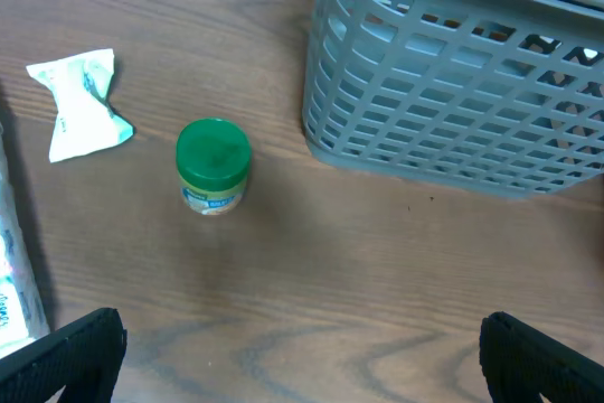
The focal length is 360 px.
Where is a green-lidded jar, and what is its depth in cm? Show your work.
Position in the image: (213, 143)
Opposite edges: (213, 118), (213, 214)
Size in pixels = 214 - 118 = 96 px
Real size ≈ 9.5 cm
Depth = focal length × real size / size in pixels = 360 × 9.5 / 96 = 35.6 cm
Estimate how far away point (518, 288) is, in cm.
43.5
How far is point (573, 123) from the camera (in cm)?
31.8
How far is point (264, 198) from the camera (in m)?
0.406
